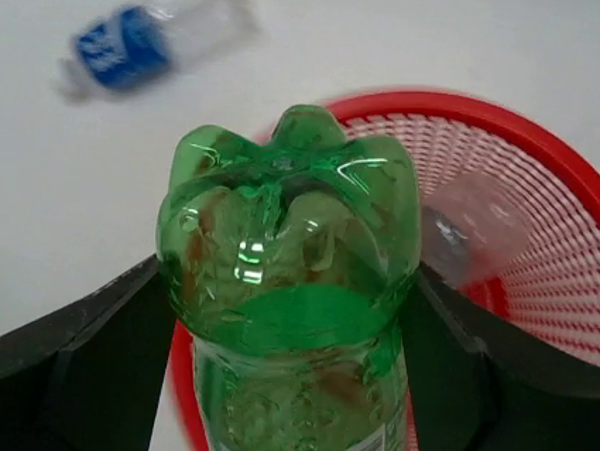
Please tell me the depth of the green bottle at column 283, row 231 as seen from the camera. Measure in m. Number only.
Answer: 0.123
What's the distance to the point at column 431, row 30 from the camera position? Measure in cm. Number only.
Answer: 52.5
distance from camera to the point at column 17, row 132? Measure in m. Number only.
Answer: 0.590
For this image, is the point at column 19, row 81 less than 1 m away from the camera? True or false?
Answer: true
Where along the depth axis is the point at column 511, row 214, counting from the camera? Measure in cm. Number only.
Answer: 35.7
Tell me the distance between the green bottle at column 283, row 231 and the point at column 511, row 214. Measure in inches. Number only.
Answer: 10.8
